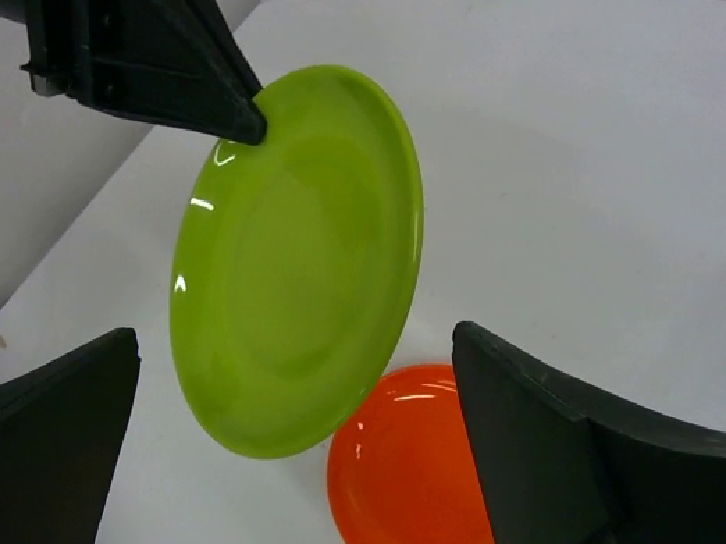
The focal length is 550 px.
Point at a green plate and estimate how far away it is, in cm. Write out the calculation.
Location: (298, 258)
Opposite edges: (250, 455), (342, 68)
Size in pixels = √((342 - 250)² + (455 - 68)²) = 398 px
Physical size ≈ 14.2 cm
Depth = focal length × physical size / size in pixels = 550 × 14.2 / 398 = 19.6 cm
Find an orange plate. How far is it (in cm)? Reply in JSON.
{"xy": [402, 480], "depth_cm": 38.5}
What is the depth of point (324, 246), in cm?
20.2
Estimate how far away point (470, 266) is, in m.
0.44
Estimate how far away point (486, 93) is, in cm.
49.9
